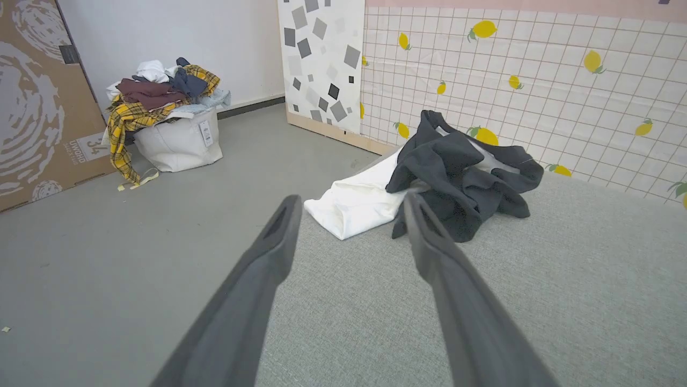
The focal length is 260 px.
[INFO] the garment at column 156, row 94 grip opening (meters): 0.11
